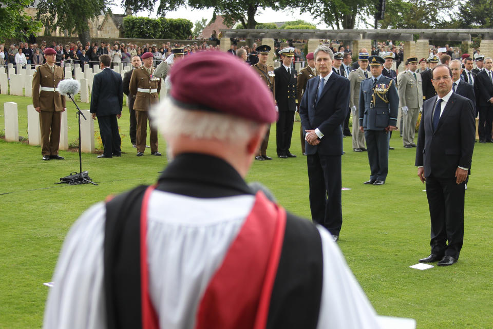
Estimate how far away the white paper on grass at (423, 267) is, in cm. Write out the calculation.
Edge pixels: (409, 266), (434, 266)
Actual size ~ 24.0 cm
Size in the image = 434 - 409 = 25 px
Focal length ~ 590 px
Distance = focal length * actual size / size in the image = 590 * 24.0 / 25 = 566.4 cm
